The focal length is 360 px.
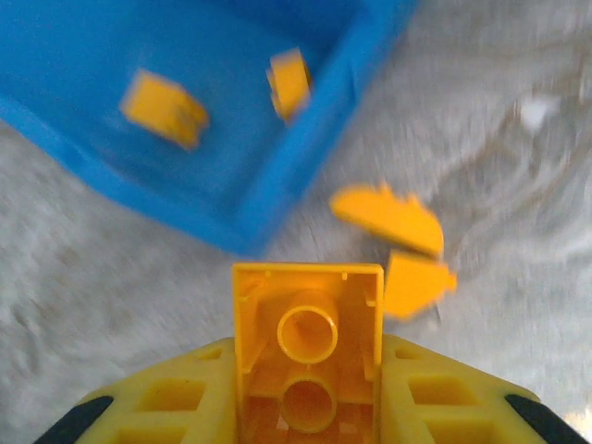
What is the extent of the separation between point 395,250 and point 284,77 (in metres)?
0.124

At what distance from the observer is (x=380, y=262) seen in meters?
0.221

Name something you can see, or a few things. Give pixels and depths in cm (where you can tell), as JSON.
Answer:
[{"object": "blue tray", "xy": [303, 182], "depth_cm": 21.2}, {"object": "yellow-orange brick", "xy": [307, 315]}]

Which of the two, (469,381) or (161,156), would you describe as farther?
(161,156)

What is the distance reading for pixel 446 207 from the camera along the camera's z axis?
216mm

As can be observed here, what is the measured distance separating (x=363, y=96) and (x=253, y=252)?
12.7 cm

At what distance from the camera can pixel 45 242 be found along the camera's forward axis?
29.2 centimetres

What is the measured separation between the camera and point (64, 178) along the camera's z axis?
0.297 m

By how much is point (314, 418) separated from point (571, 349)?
18.2 cm

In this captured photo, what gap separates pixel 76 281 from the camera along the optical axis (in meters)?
0.278

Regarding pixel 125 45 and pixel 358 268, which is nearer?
pixel 358 268

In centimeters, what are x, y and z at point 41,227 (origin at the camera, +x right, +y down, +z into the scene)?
(-21.3, 0.4, 29.5)

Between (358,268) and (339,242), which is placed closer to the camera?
(358,268)

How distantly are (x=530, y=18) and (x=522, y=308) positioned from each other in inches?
6.88

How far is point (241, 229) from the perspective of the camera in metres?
0.185

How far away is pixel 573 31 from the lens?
21.2 cm

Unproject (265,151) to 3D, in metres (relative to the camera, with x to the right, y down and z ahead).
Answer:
(-0.024, -0.049, 0.250)

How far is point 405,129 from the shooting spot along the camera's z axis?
229 mm
